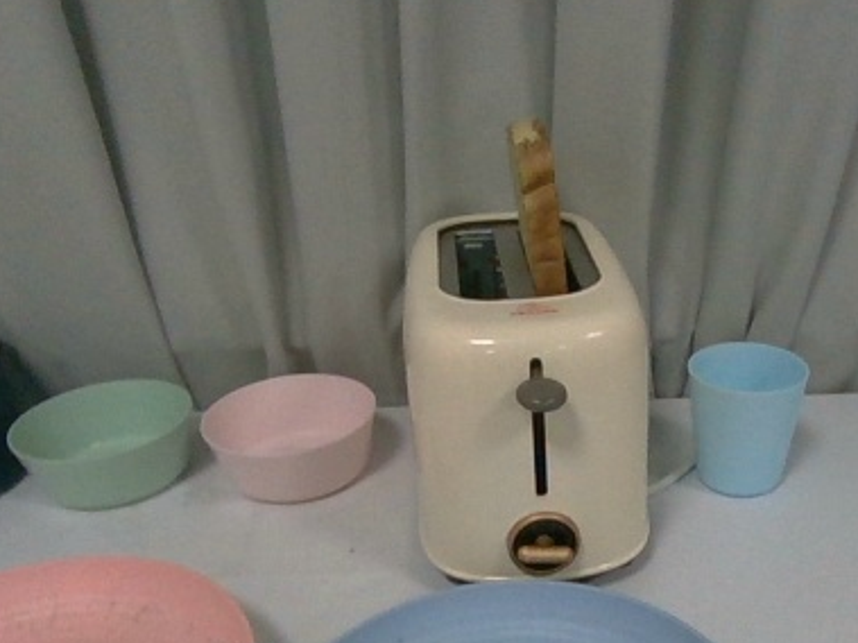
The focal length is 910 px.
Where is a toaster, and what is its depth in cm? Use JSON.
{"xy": [524, 381], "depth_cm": 44.3}
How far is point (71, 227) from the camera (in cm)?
60.2
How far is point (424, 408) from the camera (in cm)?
47.0
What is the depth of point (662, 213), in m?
0.618
